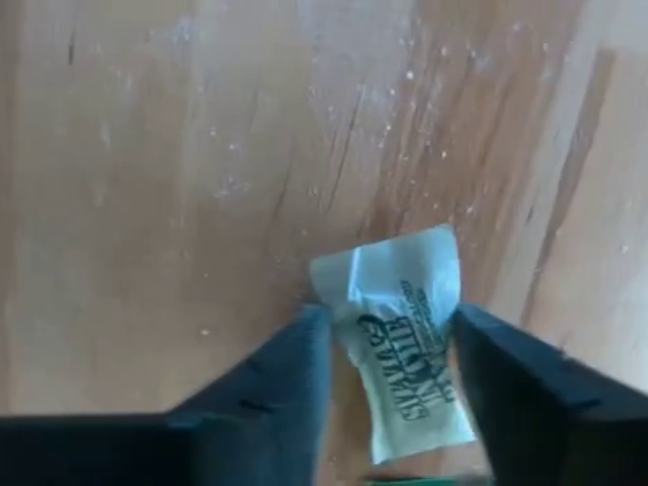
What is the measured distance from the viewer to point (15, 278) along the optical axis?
99 mm

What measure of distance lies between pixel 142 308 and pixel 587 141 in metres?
0.11

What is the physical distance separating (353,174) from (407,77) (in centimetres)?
2.4

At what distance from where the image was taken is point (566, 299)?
0.11 m

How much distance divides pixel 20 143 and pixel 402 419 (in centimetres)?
10.1

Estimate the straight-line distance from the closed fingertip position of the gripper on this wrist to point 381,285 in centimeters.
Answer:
1.9

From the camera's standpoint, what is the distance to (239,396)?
0.207 ft

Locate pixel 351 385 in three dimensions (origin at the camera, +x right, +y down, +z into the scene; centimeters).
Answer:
(0.7, 3.4, 10.4)

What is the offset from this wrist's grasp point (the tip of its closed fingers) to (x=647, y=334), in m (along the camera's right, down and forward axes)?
(0.069, 0.006, 0.003)

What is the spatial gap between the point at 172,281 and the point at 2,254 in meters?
0.04

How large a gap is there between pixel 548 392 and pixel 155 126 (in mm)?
88

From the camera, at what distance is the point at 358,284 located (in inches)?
3.71

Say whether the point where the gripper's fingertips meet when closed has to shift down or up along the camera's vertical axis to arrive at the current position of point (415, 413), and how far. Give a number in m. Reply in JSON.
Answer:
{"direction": "down", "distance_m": 0.020}

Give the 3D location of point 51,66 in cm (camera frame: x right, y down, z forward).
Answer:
(-5.4, -3.5, 9.0)

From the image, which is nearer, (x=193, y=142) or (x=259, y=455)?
(x=259, y=455)

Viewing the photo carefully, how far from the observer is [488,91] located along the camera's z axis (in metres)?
0.10

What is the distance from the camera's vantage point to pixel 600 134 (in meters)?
0.10

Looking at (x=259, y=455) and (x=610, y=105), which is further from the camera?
(x=610, y=105)

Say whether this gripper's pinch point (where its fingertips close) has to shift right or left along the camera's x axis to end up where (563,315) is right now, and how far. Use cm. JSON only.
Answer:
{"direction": "right", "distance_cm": 4.3}

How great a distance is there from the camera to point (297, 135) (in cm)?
9.5

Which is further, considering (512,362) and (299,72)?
(299,72)

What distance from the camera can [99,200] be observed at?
0.316 ft

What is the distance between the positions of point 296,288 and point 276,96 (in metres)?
0.04

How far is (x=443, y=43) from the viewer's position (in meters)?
0.09

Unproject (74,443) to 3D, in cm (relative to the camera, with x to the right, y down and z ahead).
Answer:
(-2.0, 1.6, 3.7)
